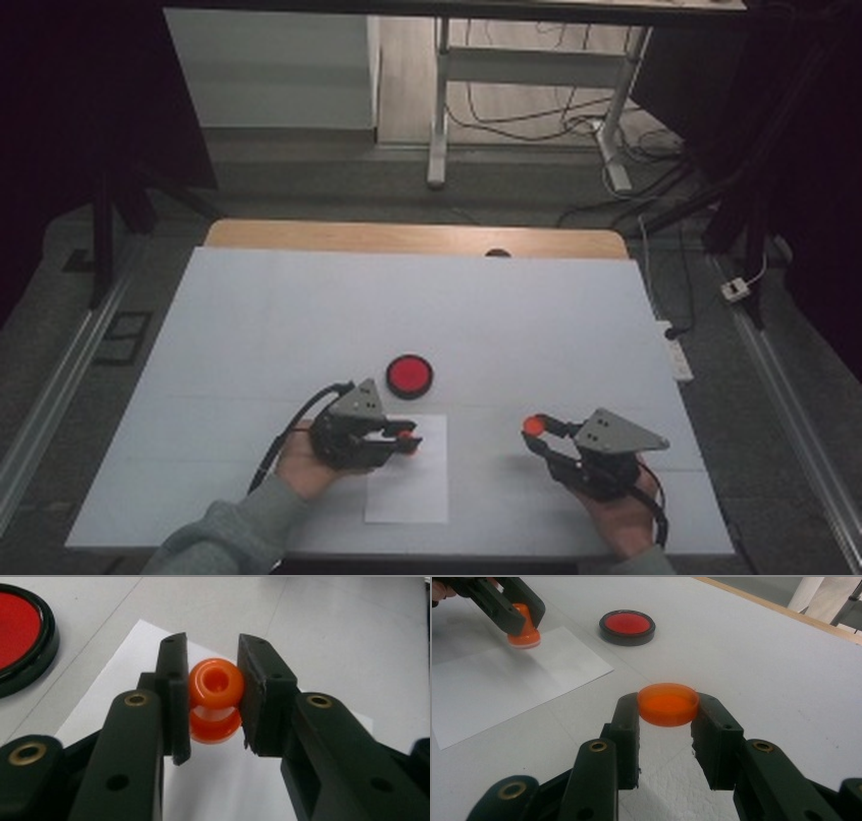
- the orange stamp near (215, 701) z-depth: 4 in.
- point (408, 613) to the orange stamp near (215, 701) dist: 8 in.
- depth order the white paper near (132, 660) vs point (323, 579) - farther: Point (323, 579).
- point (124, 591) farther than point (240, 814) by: 2 in.
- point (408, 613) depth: 9 in.
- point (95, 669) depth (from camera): 6 in.
